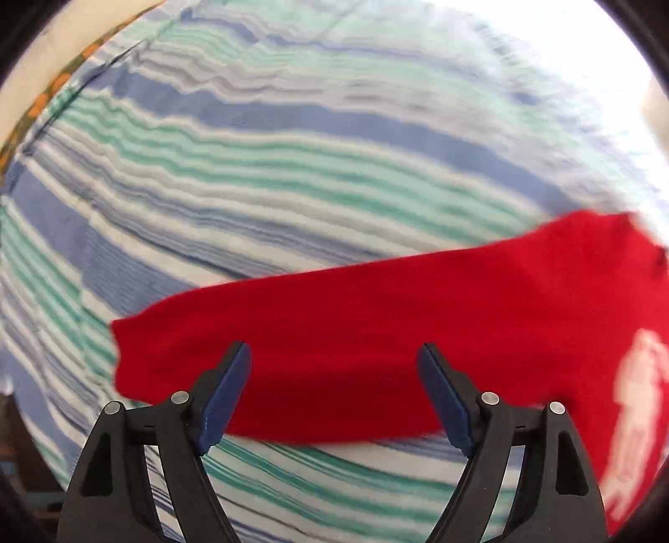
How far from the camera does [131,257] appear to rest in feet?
0.57

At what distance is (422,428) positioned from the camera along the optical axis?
0.389ft

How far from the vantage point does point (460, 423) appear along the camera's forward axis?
0.213 feet

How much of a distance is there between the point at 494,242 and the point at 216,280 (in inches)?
7.74

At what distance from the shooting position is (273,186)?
7.32 inches

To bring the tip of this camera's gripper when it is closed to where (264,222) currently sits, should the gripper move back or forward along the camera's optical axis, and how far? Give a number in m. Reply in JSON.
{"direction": "forward", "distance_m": 0.045}

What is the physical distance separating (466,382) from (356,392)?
0.220ft

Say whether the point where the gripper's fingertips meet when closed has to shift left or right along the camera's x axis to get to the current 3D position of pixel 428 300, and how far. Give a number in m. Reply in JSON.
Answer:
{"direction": "right", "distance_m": 0.056}

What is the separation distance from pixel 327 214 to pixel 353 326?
0.08 metres

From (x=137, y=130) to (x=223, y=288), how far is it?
0.830 ft

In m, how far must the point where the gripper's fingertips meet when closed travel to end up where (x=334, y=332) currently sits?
0.01

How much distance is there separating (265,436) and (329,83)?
1.101ft

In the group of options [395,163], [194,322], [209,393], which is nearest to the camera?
[209,393]

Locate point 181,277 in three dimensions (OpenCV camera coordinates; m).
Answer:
(-0.112, 0.001, 0.168)

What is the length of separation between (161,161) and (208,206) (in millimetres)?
97

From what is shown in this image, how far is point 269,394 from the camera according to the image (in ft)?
0.43

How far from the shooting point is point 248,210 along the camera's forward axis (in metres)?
0.18

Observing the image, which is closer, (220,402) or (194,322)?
(220,402)

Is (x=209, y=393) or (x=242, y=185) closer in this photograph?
(x=209, y=393)

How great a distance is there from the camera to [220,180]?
0.20m

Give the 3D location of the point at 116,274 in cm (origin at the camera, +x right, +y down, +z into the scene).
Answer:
(-19.4, -0.2, 17.0)

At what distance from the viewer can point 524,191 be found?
0.17 metres

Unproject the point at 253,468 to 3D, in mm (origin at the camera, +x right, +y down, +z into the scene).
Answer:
(-48, 116, 117)

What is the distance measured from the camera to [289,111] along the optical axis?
218 mm

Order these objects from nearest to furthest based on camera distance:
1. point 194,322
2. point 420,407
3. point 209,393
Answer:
point 209,393, point 420,407, point 194,322

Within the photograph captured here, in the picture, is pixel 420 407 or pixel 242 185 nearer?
pixel 420 407

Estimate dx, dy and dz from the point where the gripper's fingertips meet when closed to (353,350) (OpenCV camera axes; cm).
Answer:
(1.2, 0.6, 0.5)
